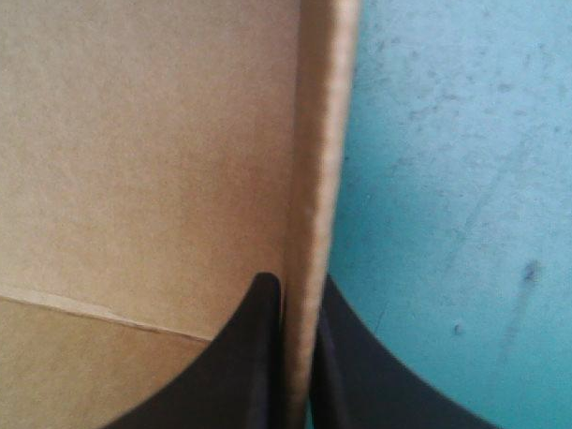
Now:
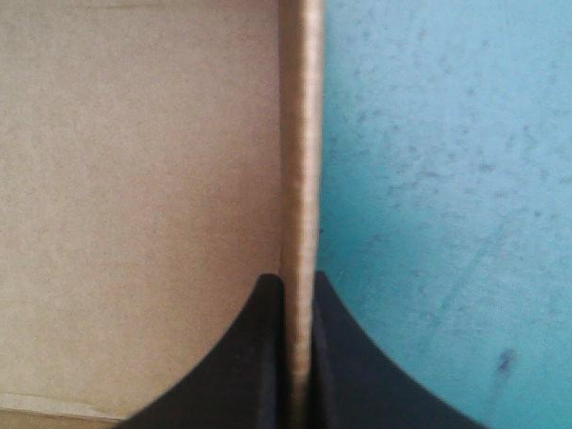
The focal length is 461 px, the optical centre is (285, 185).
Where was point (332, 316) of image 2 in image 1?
on the gripper
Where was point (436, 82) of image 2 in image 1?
[453, 7]
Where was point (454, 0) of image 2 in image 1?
out of view
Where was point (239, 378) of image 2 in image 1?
on the gripper
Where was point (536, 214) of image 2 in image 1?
[556, 129]
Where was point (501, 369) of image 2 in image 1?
[526, 280]
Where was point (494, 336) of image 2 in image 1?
[518, 249]
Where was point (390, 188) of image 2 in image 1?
[412, 114]
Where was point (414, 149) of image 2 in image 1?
[433, 74]
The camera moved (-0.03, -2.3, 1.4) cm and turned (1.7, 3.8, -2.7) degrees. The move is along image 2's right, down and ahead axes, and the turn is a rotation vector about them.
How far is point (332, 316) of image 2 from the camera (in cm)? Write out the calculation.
Same point in image 1: it moves with the camera, so can't triangulate
Estimated depth: about 9.5 cm
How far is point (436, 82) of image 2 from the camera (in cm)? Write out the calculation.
Same point in image 1: (453, 7)
Lens distortion: small
Corrected for the turn = (453, 7) rotated by (-1.7, -3.8, 2.7) degrees = (425, 33)
Disparity in y = 33 - 82 = -49 px
Pixels from centre = 33 - 185 = -152 px
Depth = (focal length * move down - pixels from centre * move ahead) / disparity = (461 * (-2.3) - (-152) * 1.4) / (-49) = (-1060.3 - (-212.8)) / (-49) = -847.5 / (-49) = 17.3 cm
